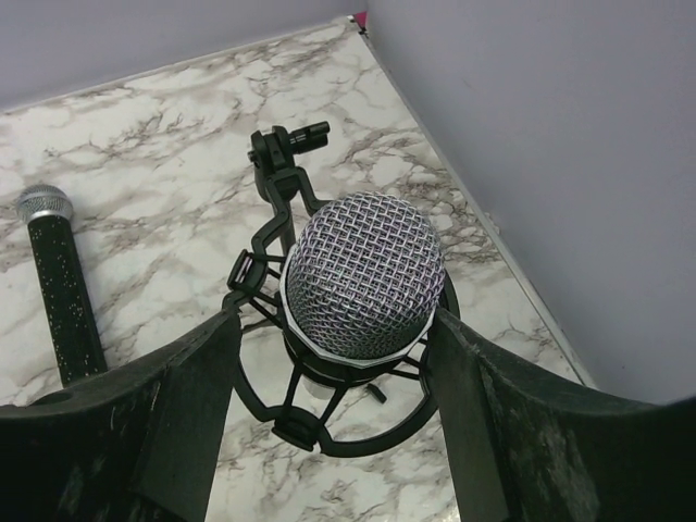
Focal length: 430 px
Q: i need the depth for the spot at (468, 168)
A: Approx. 22.1 inches
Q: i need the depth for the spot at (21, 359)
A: Approx. 16.9 inches
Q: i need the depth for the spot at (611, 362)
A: Approx. 18.1 inches
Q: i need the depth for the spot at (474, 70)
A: Approx. 19.3 inches
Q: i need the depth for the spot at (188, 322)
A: Approx. 17.9 inches
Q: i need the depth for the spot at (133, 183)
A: Approx. 20.4 inches
